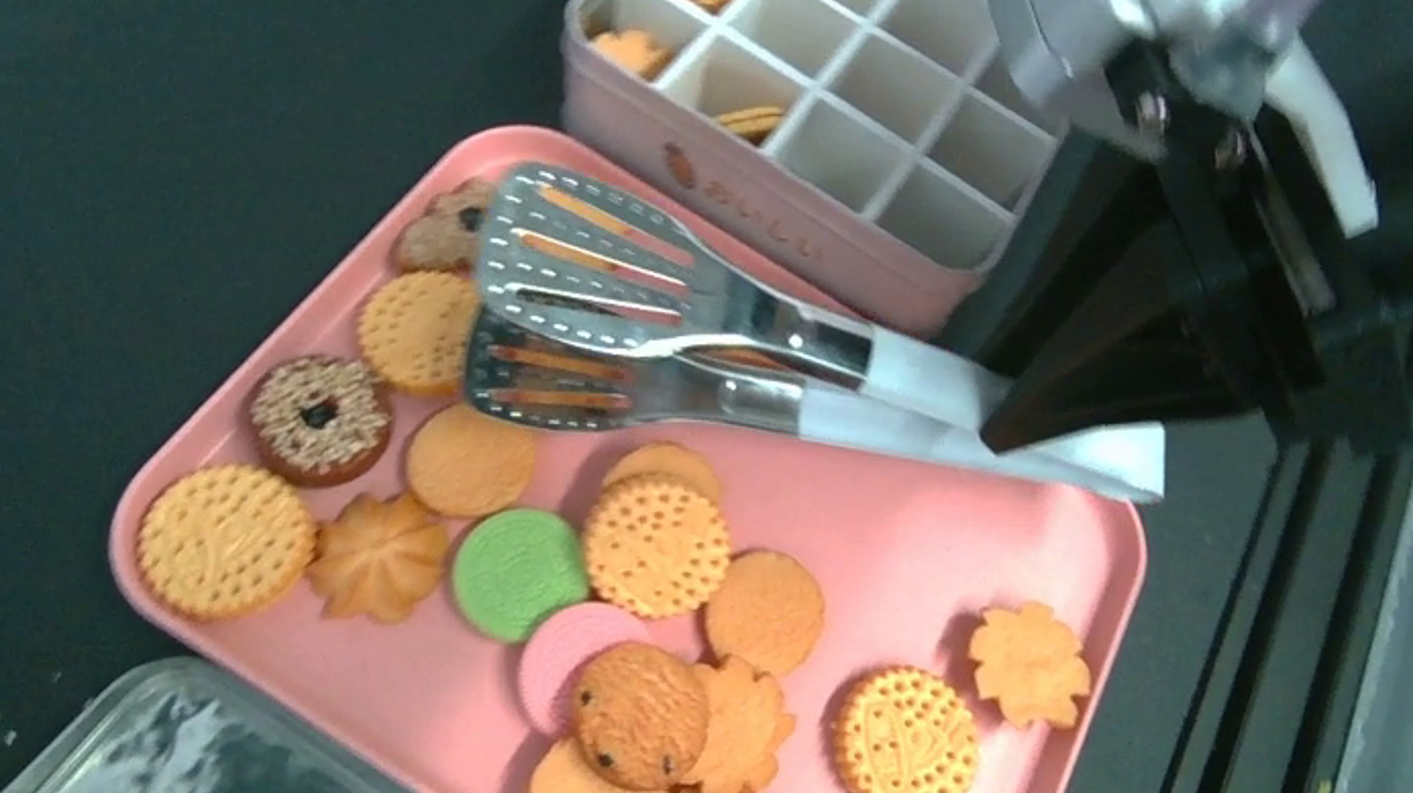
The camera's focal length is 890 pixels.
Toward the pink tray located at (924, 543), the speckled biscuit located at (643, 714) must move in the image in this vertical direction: up.
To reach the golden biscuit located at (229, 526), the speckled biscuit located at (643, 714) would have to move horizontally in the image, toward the left.
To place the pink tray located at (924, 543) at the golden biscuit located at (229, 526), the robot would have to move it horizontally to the left in the image.
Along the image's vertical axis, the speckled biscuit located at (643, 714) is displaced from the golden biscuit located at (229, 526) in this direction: down.
